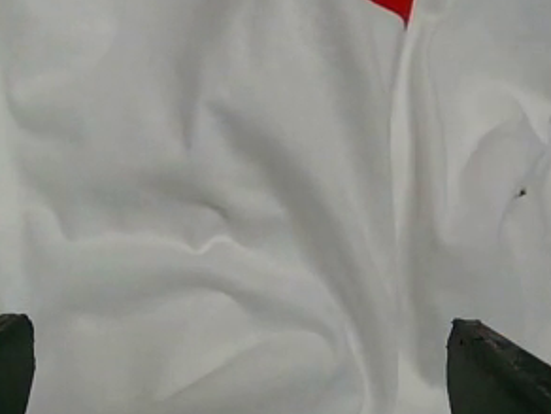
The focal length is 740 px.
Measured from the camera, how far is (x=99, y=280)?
281mm

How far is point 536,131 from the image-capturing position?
0.328m

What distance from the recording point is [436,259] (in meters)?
0.299

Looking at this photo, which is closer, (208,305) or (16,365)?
(16,365)

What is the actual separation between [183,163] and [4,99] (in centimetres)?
8.4

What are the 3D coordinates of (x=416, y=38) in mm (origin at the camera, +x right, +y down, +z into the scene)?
(53, -63, 284)

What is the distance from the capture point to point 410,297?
29.9 centimetres

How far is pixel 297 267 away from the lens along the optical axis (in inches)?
10.74

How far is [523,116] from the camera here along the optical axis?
329 mm

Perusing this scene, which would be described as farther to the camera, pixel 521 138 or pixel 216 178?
pixel 521 138

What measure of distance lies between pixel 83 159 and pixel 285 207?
84 millimetres

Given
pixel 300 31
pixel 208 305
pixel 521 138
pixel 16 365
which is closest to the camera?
pixel 16 365

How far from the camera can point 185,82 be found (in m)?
0.263

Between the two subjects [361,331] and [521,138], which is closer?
[361,331]

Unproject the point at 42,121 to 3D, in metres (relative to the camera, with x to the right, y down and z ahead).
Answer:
(-0.092, -0.033, 0.293)

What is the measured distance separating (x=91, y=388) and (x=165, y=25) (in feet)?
0.437

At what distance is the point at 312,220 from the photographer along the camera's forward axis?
0.264 meters

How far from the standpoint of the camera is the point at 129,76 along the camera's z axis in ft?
0.895

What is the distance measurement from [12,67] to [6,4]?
23mm

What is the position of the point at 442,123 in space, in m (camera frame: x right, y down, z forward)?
(0.066, -0.032, 0.295)

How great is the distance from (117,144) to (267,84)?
65 mm

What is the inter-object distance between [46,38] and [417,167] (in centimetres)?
15.3

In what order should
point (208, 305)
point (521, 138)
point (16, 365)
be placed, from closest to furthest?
point (16, 365)
point (208, 305)
point (521, 138)
